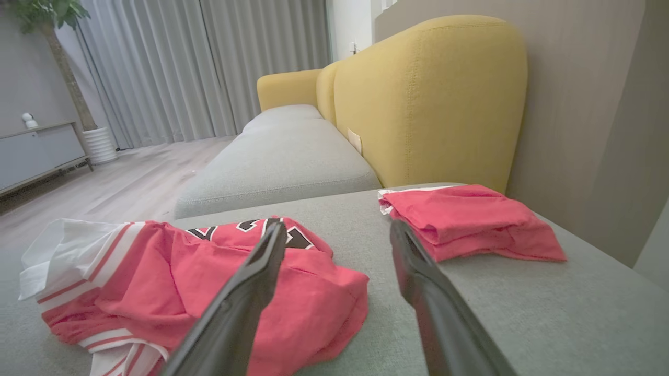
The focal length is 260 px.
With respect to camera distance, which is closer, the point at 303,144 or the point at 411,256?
the point at 411,256

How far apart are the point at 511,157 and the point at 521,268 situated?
0.470m

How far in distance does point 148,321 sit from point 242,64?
385.8 cm

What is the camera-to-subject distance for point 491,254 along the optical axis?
0.285 meters

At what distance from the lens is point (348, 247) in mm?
312

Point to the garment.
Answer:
(219, 281)

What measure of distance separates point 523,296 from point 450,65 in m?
0.473

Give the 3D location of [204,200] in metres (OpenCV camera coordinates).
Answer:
(-0.325, -0.021, 0.640)

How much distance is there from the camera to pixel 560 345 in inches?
7.53

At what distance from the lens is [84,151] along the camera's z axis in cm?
247.4

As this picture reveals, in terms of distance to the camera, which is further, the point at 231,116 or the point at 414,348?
the point at 231,116

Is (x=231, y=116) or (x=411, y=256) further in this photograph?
(x=231, y=116)

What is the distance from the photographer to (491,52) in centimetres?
51.4

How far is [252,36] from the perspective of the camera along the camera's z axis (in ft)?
10.513

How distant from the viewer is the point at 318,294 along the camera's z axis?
0.187 m

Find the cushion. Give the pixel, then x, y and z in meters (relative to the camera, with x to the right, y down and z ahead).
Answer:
(446,96), at (0.236, -0.238, 0.539)

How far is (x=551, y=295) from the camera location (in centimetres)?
23.3

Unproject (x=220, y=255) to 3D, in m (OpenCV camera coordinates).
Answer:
(-0.089, 0.036, 0.199)

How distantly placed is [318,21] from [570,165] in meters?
3.645
